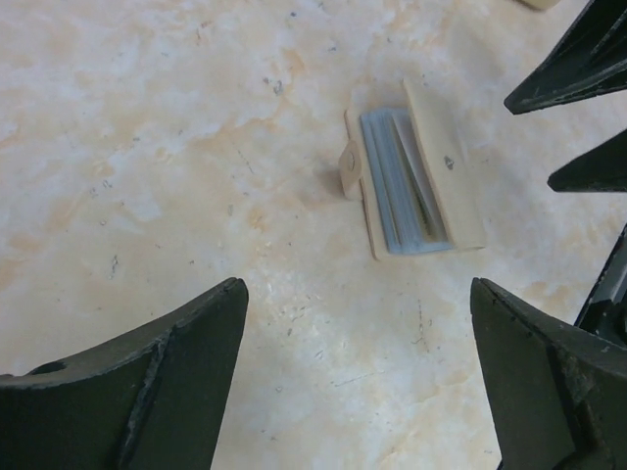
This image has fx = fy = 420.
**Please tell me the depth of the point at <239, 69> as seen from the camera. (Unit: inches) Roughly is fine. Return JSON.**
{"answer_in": 10}

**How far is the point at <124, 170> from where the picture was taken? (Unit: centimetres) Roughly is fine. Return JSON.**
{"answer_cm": 22}

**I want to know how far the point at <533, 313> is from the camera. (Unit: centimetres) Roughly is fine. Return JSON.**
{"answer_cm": 10}

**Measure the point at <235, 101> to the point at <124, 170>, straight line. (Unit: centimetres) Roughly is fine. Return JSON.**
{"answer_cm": 7}

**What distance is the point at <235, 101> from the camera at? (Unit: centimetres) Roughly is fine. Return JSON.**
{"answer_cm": 25}

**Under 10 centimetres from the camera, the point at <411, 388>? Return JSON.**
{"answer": false}

